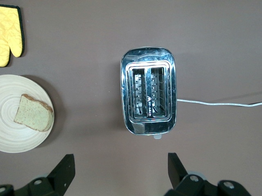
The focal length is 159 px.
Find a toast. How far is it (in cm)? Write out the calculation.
Position in the image: (35, 113)
Edges: (18, 107), (53, 121)
Size in the image = √((53 − 18)² + (121 − 107)²) = 38 px
Physical size ≈ 14.6 cm
Distance = focal length × physical size ÷ size in the image = 159 × 14.6 ÷ 38 = 61.1 cm
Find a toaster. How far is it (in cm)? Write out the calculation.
Position in the image: (150, 95)
Edges: (147, 47), (150, 134)
Size in the image = √((150 − 147)² + (134 − 47)²) = 87 px
Physical size ≈ 24.5 cm
Distance = focal length × physical size ÷ size in the image = 159 × 24.5 ÷ 87 = 44.8 cm
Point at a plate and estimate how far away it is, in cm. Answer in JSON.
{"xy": [10, 141], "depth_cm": 63.1}
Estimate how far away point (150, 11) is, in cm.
58.6
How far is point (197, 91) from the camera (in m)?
0.621
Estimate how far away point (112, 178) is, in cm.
67.2
